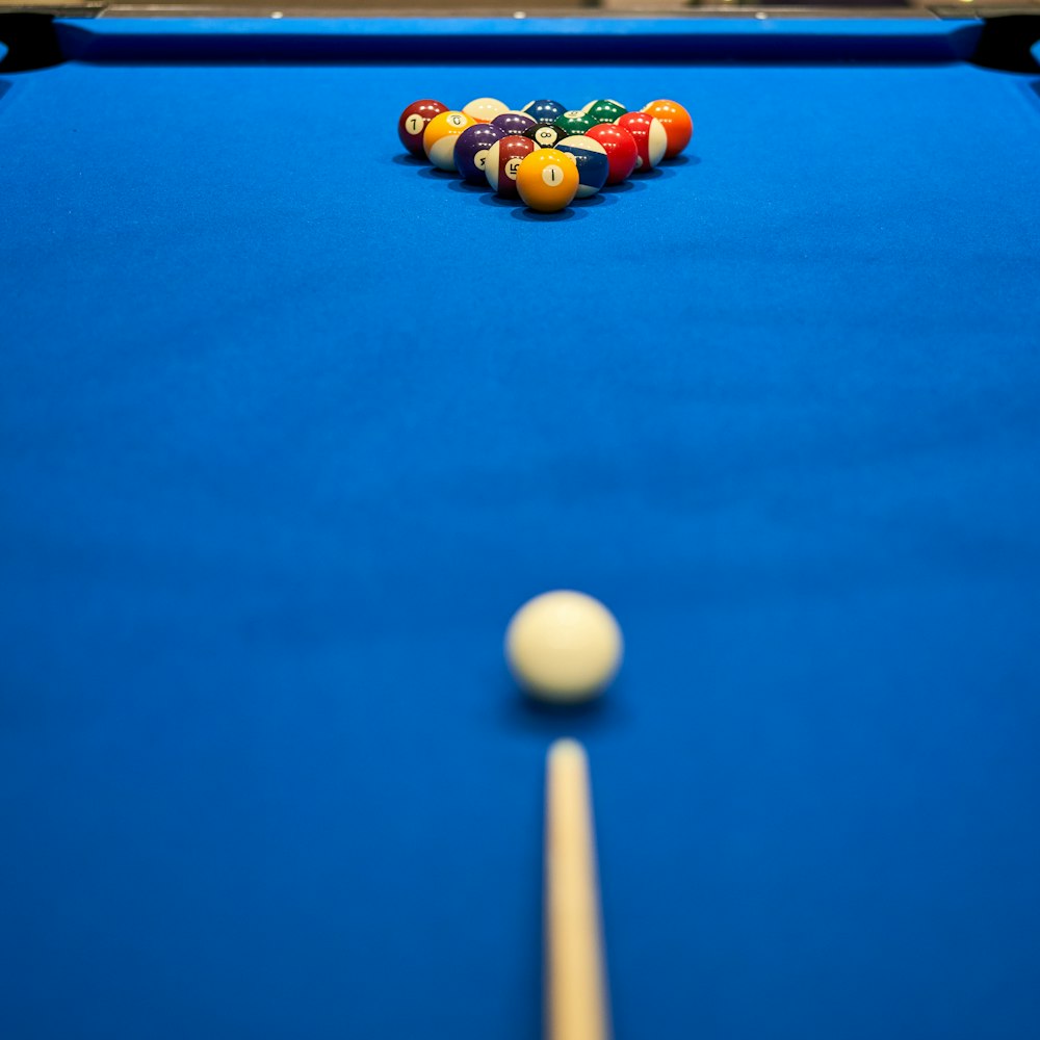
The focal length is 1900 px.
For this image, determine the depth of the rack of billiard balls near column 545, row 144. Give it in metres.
1.67

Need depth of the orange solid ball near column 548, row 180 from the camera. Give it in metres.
1.59

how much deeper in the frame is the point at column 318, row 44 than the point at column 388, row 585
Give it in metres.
0.90

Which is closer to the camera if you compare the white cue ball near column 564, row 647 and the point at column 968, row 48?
white cue ball near column 564, row 647

